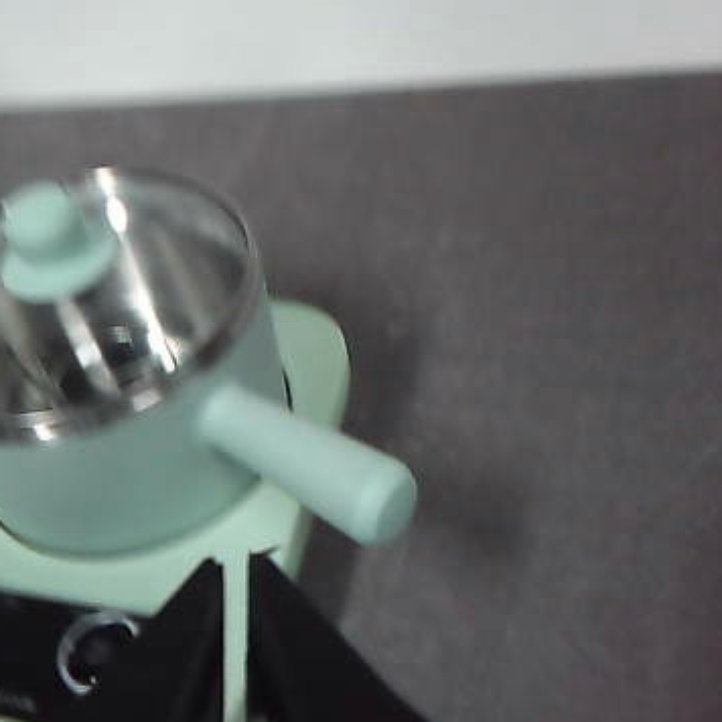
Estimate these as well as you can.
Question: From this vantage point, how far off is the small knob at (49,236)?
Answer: Close to 0.351 m.

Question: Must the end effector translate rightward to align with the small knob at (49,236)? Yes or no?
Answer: no

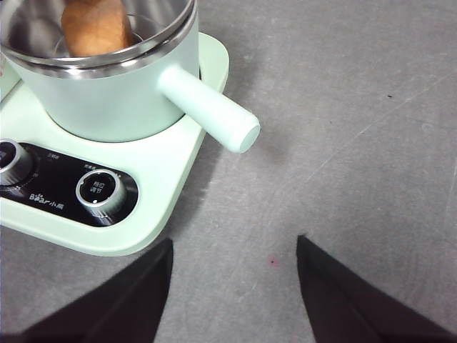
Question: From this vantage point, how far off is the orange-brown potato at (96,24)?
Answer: Close to 0.241 m.

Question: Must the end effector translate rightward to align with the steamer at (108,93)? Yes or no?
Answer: no

